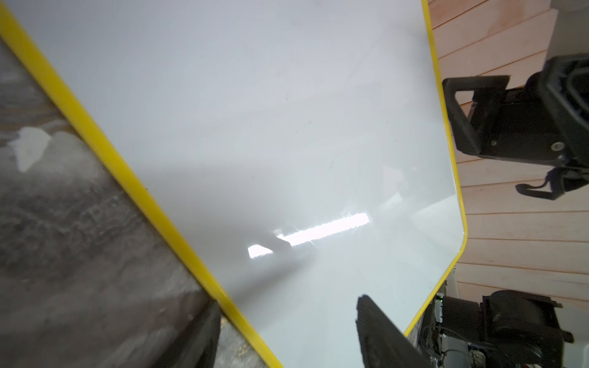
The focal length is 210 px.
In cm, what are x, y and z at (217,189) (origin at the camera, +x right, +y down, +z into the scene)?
(-3.3, 0.1, 9.6)

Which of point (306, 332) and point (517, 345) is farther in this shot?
point (517, 345)

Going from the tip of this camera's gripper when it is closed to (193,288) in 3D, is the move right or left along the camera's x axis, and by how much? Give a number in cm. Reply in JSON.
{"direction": "left", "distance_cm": 4.2}

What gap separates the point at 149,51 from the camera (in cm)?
8.0

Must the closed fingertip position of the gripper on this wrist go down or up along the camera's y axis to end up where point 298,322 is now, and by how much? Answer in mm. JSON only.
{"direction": "down", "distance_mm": 27}

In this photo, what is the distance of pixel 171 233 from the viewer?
0.086 meters

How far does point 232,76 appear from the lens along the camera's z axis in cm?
9.8

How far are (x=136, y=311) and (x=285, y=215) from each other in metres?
0.074

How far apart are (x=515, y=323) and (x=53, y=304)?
1.578 feet

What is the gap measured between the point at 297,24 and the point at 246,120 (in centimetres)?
6.5

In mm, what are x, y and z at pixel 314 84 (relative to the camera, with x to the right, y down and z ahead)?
(16, -60, 127)

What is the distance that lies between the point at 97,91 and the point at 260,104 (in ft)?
0.208

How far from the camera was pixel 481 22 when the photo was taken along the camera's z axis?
17.88 inches

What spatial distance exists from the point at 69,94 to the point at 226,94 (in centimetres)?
5.3

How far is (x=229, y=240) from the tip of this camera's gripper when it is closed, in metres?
0.040

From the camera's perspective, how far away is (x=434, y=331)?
0.355 m

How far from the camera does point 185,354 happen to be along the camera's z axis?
0.208 ft

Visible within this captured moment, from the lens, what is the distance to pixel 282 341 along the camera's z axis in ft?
0.401

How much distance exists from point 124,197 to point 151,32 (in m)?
0.061

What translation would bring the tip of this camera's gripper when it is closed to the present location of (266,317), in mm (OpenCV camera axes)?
(-13, 18, 21)

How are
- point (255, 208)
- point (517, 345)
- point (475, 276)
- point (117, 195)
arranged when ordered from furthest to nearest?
point (475, 276)
point (517, 345)
point (255, 208)
point (117, 195)

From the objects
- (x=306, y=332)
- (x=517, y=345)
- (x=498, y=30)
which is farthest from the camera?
(x=498, y=30)

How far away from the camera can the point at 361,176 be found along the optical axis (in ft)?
0.518

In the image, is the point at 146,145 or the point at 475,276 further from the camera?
the point at 475,276

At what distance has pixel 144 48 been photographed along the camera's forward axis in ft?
0.260

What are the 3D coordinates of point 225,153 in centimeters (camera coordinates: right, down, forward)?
(-3.0, -1.5, 9.7)
